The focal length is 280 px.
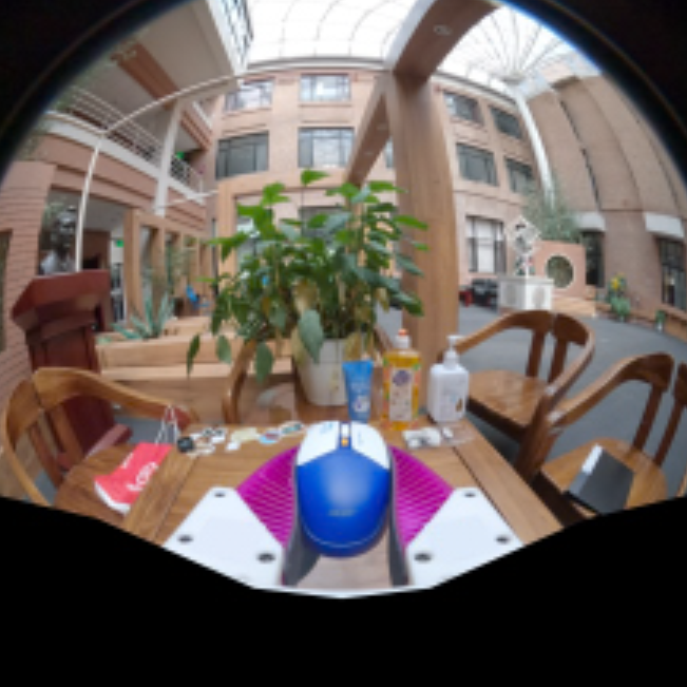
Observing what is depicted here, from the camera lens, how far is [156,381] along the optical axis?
1.502 m

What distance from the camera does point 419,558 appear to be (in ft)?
0.197

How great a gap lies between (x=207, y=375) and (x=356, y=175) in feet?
11.917

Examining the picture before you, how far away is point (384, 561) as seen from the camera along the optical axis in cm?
26.0

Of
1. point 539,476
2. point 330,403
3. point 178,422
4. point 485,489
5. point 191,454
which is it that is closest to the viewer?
point 485,489

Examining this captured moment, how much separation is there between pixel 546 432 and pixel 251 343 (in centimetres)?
112.6

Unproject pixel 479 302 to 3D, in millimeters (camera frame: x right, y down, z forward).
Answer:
(3624, -1107, 6705)

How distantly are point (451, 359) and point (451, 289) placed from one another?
1.191 meters

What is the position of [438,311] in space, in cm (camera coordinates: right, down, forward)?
(58.8, -19.8, 164.2)

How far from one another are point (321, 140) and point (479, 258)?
18.120ft

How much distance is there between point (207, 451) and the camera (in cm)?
49.8

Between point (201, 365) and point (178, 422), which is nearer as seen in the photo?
point (178, 422)

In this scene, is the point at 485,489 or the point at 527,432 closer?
the point at 485,489

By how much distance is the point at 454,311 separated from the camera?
1.648m

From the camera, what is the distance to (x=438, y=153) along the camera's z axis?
1.380 meters

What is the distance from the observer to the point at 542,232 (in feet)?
20.555

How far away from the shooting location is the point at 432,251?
1554mm

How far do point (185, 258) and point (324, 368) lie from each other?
6097 mm

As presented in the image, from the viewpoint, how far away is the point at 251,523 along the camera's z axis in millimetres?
75

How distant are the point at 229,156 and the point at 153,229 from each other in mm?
3140

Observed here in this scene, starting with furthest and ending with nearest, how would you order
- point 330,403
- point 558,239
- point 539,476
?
1. point 558,239
2. point 330,403
3. point 539,476

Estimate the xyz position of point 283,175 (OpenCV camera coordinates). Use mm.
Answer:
(-1031, -2899, 4065)

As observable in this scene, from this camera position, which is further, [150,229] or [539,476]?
[150,229]
